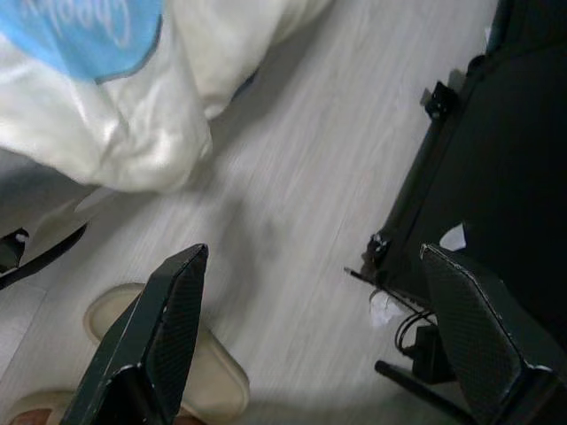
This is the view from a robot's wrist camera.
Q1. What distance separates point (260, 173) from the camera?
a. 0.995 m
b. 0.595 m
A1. b

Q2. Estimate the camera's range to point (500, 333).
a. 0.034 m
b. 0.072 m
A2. b

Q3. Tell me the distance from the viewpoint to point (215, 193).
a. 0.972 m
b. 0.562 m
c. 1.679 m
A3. b

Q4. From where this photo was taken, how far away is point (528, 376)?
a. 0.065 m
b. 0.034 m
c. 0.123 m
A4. a

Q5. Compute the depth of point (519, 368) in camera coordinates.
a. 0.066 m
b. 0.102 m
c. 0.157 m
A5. a

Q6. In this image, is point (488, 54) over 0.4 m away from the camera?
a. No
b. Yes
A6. b

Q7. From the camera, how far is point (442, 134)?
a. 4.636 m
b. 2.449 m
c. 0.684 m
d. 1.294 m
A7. c

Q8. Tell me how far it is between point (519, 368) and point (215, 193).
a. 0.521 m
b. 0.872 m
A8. a

